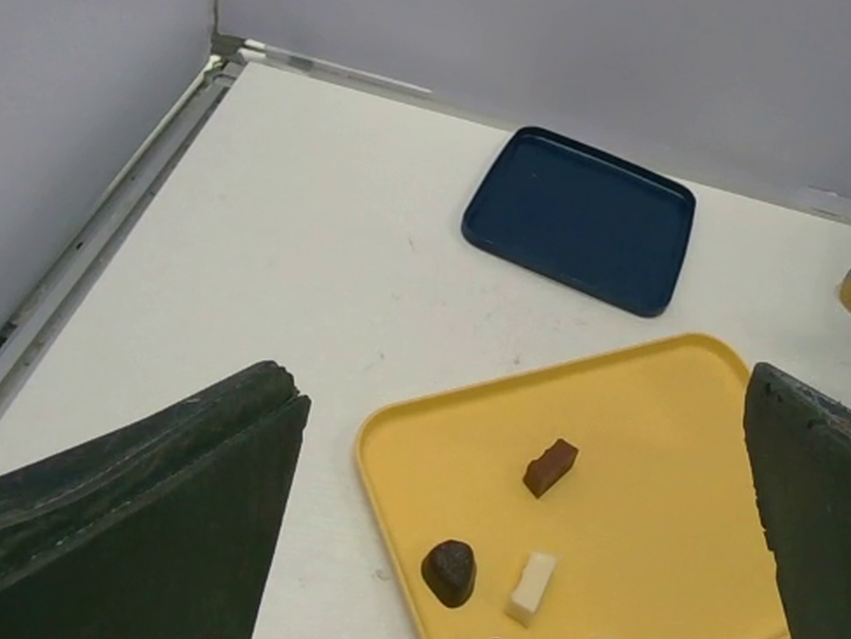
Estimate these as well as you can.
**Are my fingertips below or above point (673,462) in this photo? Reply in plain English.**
In the photo, the fingertips are above point (673,462).

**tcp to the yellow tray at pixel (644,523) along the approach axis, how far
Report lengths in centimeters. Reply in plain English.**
The gripper's remaining advance to be level with the yellow tray at pixel (644,523) is 10.8 cm.

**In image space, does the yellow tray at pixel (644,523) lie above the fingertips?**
No.

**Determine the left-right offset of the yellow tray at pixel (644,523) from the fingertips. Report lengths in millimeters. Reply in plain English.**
Lining my fingers up with the yellow tray at pixel (644,523) takes a sideways move of 70 mm to the right.

